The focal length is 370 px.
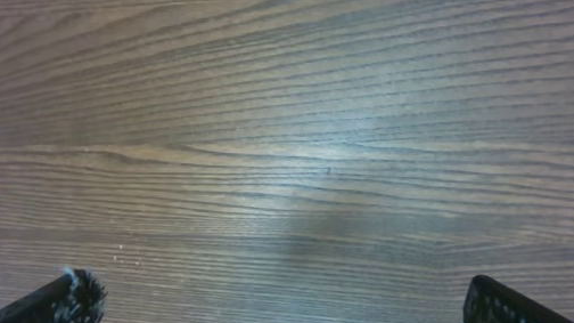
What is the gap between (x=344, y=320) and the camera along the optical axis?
27.7cm

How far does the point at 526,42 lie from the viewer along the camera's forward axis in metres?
0.268

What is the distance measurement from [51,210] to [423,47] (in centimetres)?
33.6

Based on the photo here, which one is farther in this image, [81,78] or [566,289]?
[81,78]

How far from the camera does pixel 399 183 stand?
27.7 cm

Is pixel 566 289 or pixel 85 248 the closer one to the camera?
pixel 566 289

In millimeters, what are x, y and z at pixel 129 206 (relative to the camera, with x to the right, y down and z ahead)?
(-131, 37, 308)

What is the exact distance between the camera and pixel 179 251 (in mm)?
299

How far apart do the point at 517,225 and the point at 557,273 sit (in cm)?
4.1

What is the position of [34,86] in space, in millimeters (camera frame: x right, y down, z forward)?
(-226, -67, 328)

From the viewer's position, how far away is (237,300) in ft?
0.952

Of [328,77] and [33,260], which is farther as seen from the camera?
[33,260]

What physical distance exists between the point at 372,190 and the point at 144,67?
8.46 inches

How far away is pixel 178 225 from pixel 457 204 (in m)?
0.216

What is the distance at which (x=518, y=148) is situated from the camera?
0.265 meters

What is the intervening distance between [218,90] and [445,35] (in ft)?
0.598

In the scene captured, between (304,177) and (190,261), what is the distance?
0.114 metres

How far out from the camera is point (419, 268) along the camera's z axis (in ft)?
0.890

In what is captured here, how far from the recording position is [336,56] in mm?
289

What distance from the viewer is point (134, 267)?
304 mm

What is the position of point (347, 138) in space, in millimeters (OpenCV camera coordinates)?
(47, -18, 284)
